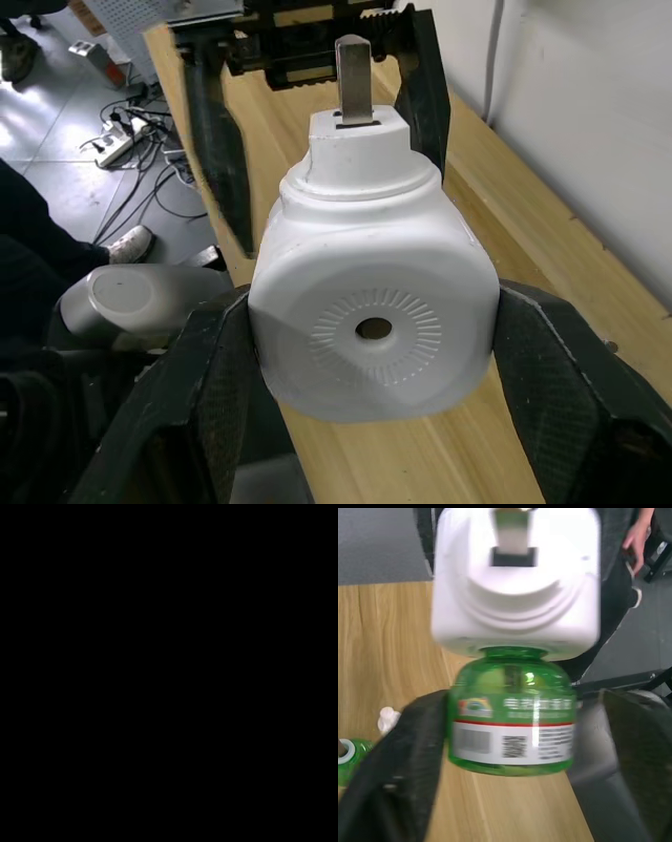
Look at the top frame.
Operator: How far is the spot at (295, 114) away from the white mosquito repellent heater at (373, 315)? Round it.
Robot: 42 cm
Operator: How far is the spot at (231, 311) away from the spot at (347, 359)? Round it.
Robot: 3 cm
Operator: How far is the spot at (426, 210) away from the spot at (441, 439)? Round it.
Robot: 25 cm
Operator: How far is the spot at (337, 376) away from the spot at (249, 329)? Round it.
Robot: 2 cm
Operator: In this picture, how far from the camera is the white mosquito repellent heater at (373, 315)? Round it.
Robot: 9 cm
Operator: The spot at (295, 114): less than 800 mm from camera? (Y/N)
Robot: Y
